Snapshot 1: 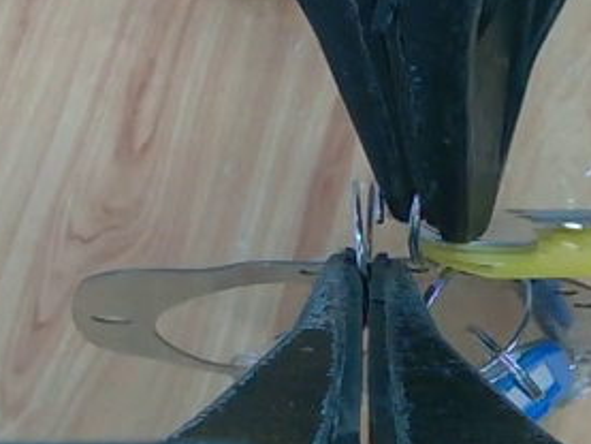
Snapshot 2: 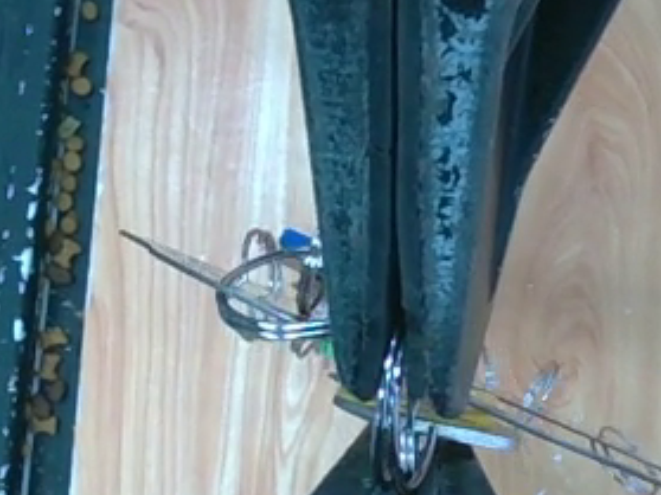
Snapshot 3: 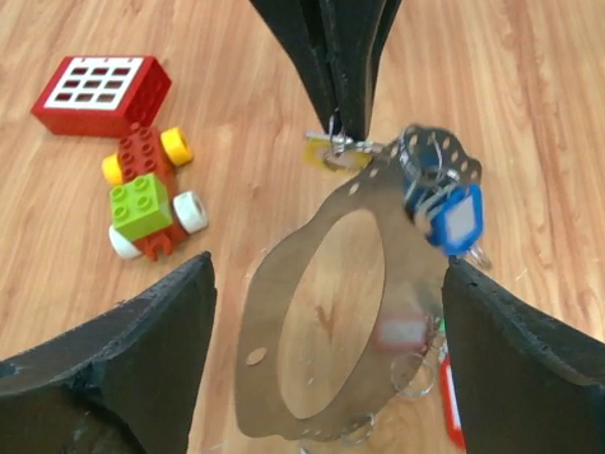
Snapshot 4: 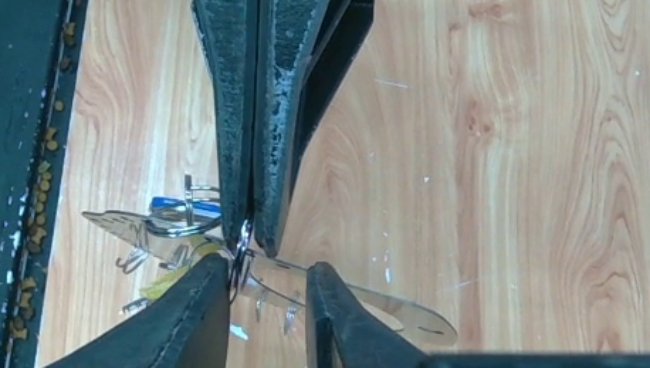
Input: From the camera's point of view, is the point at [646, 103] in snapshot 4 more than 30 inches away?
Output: no
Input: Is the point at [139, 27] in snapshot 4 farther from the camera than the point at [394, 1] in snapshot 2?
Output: yes
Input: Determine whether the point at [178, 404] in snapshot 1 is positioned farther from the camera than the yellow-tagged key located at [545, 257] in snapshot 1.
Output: yes
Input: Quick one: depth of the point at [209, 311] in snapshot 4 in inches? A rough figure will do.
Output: 5 inches
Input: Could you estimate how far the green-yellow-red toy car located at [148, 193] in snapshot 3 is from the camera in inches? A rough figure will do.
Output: 14 inches
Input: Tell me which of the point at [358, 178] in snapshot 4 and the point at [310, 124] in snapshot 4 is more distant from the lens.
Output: the point at [358, 178] in snapshot 4
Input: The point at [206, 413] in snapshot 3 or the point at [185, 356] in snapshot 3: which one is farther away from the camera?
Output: the point at [206, 413] in snapshot 3
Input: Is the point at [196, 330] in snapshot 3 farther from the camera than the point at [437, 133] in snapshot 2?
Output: yes
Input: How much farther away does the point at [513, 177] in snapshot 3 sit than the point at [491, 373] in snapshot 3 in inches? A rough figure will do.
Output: 9 inches
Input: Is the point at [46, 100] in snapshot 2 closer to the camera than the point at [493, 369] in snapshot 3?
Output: no
